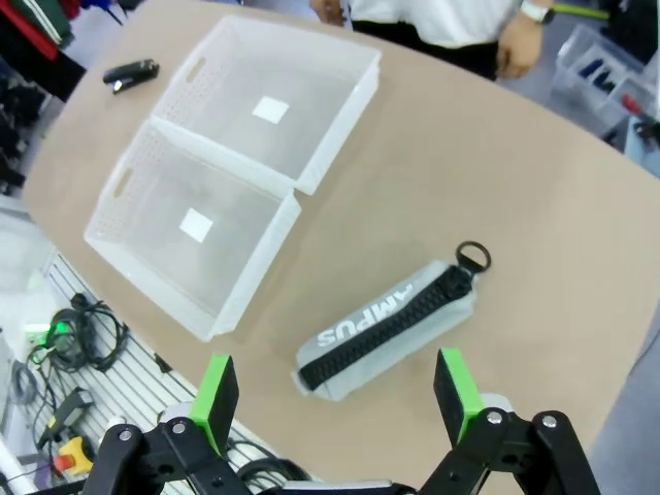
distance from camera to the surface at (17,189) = 78.9in
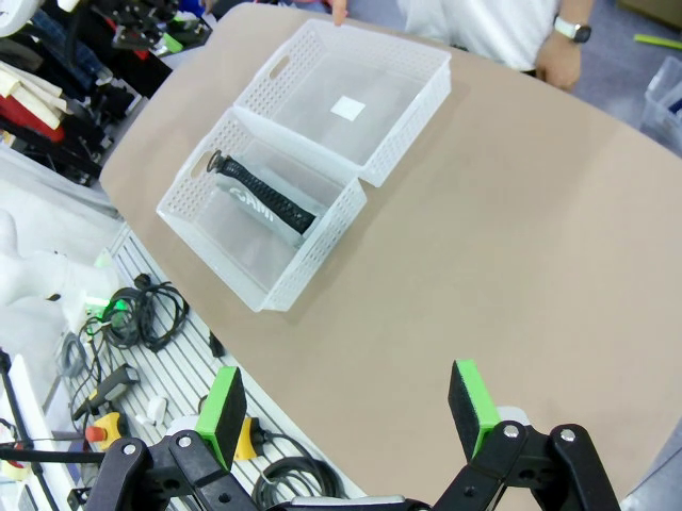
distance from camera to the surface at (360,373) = 18.3in
